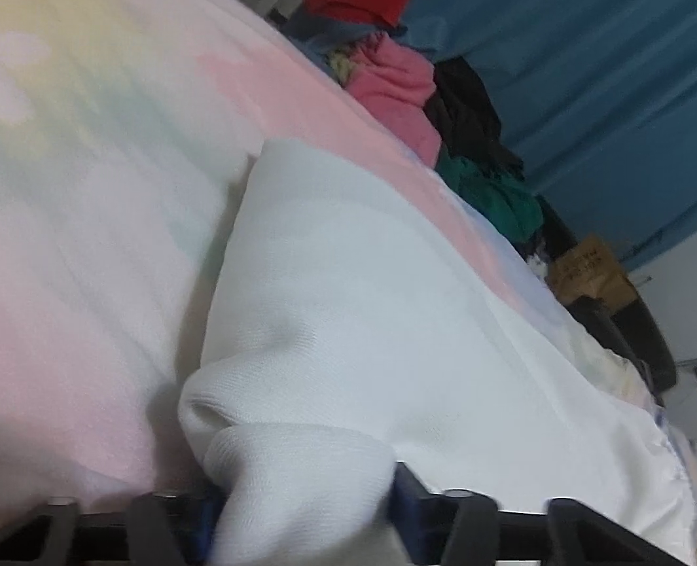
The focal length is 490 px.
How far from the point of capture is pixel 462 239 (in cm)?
49.3

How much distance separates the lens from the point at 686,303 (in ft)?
5.313

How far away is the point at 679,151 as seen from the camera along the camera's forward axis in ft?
5.084

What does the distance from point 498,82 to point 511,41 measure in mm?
156

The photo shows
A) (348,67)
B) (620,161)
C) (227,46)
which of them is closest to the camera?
(227,46)

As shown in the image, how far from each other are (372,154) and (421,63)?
1047mm

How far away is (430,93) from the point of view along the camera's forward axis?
1.312m

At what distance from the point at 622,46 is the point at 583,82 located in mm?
212

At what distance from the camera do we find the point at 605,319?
1.174 m

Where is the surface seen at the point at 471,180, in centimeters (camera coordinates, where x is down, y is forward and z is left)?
(-26.9, 122.2, -31.7)

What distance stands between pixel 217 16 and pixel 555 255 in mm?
1627

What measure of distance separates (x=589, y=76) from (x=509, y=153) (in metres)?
0.512

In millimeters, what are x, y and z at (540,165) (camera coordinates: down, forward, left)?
(-445, 1664, -699)

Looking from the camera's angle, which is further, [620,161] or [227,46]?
[620,161]

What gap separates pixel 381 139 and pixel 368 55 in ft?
2.889

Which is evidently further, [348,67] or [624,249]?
[624,249]

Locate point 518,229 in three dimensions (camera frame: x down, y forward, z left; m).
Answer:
(-0.145, 1.202, -0.434)

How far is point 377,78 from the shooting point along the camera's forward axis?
1.200 metres

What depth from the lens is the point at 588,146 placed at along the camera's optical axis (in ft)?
5.188

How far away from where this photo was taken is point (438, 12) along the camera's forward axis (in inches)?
52.97

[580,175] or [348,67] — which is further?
[580,175]

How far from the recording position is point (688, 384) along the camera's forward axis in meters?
1.453

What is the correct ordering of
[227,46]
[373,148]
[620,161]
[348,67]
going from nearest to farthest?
[227,46], [373,148], [348,67], [620,161]
